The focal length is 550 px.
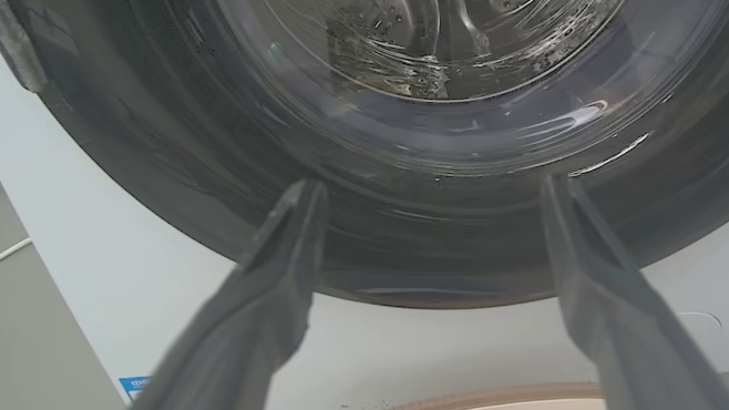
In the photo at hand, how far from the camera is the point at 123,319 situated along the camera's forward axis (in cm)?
45.0

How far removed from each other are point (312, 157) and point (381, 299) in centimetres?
11.2

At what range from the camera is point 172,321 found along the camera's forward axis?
45.1cm

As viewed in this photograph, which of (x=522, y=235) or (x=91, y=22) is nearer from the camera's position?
(x=91, y=22)

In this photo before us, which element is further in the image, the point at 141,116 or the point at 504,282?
the point at 504,282

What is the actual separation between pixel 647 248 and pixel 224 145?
0.278m

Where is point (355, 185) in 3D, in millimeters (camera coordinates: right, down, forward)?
(-6, -13, 351)

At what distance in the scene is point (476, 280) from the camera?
14.56 inches

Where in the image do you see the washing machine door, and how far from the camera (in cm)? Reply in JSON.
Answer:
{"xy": [121, 104], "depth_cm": 30.3}

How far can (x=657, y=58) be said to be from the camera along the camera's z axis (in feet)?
1.055

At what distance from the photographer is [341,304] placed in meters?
0.442

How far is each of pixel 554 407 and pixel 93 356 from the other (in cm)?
54.7

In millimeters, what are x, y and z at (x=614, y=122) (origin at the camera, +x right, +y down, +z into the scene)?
(163, -54, 334)

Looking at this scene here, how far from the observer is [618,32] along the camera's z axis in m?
0.335

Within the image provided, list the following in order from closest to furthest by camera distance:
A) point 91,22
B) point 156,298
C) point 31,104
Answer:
1. point 91,22
2. point 31,104
3. point 156,298

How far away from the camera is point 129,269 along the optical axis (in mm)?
418

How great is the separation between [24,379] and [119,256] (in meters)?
0.401

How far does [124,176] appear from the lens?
12.87 inches
